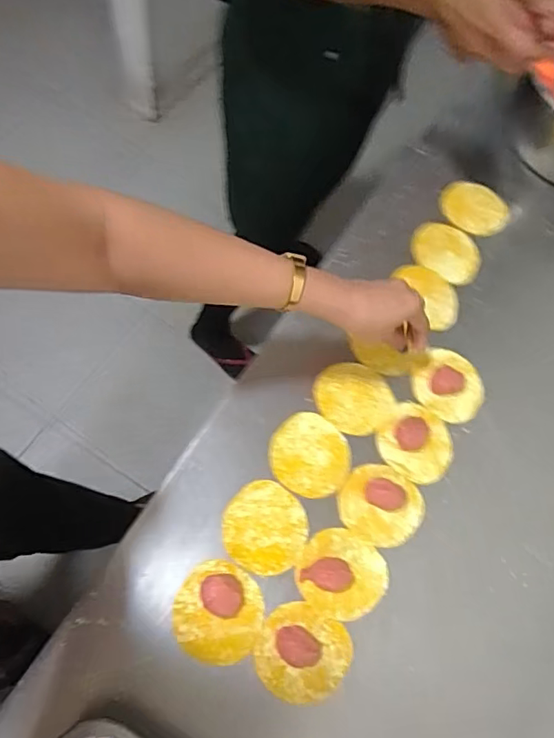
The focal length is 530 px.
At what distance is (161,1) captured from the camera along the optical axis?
1.572 metres

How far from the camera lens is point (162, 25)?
164.1 cm

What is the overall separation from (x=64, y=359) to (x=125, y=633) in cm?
110.1

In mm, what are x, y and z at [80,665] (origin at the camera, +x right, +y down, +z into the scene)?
(-171, 259, 464)

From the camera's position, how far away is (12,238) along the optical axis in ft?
0.931

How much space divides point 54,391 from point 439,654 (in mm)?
1099

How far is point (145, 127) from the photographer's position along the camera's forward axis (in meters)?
1.899

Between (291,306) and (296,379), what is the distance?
5.92 inches

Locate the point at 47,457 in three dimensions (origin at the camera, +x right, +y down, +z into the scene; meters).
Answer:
(-0.566, 0.218, 1.308)

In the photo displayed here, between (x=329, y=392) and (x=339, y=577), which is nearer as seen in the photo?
(x=339, y=577)

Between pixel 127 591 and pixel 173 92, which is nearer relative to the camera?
pixel 127 591

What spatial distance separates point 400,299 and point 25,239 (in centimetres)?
33.0

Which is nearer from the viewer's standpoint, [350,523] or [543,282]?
[350,523]

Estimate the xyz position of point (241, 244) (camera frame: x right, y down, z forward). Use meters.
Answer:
(-0.028, -0.100, 0.426)

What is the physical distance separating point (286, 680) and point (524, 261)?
0.644 meters

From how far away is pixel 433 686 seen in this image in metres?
0.751

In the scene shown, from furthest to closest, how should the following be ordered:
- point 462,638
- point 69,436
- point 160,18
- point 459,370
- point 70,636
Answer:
point 160,18 > point 69,436 > point 462,638 > point 459,370 > point 70,636

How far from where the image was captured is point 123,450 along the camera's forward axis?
1.368 meters

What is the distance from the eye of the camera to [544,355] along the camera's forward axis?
31.29 inches

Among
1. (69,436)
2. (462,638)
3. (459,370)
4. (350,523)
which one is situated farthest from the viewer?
(69,436)

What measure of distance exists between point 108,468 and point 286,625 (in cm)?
94.7

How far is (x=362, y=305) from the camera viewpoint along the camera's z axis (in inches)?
18.89

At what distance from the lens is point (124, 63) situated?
1825 millimetres
